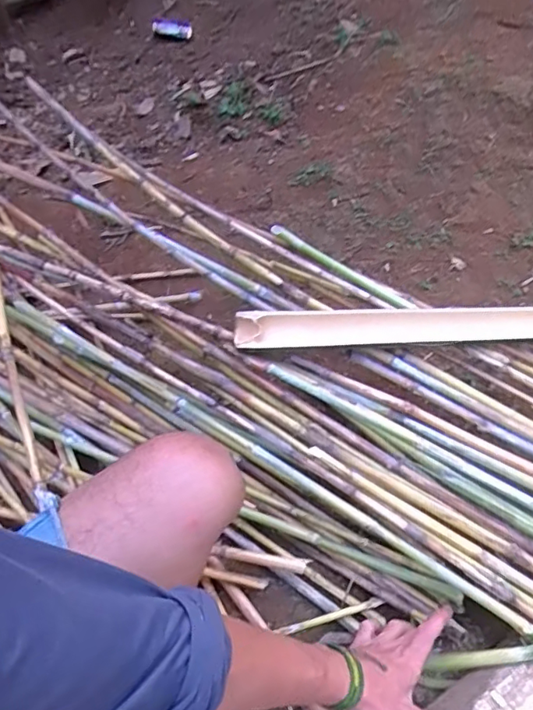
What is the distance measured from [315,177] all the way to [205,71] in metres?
0.522

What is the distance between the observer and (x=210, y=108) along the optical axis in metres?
1.415

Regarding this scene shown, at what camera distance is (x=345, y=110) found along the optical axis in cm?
136.2

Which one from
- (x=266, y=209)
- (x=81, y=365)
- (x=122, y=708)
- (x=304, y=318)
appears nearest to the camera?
(x=122, y=708)

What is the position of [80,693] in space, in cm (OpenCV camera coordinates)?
(-10.2, 18.5, 29.2)

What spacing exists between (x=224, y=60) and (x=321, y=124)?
345mm

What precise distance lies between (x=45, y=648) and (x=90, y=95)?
57.65 inches

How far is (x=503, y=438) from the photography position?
0.685 m

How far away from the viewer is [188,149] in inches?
52.59

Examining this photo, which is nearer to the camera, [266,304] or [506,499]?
[506,499]

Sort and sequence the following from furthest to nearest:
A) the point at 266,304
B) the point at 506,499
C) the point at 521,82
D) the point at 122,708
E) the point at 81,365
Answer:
the point at 521,82 → the point at 81,365 → the point at 266,304 → the point at 506,499 → the point at 122,708

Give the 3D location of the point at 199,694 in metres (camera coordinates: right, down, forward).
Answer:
(-0.045, 0.230, 0.363)

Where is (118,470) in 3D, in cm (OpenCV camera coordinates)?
(-12.3, 9.6, 44.4)

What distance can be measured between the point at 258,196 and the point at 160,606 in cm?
97.7

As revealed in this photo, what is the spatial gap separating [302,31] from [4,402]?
4.353 feet

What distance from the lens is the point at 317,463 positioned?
654 millimetres

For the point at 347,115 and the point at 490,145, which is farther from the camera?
the point at 347,115

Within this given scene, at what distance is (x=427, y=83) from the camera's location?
4.350 ft

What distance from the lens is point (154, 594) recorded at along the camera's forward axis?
380 millimetres

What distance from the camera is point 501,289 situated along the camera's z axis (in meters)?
0.992

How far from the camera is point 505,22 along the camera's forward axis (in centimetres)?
148.0

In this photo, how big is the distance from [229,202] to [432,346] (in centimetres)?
64.3

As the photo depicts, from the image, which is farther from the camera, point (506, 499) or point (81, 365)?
point (81, 365)
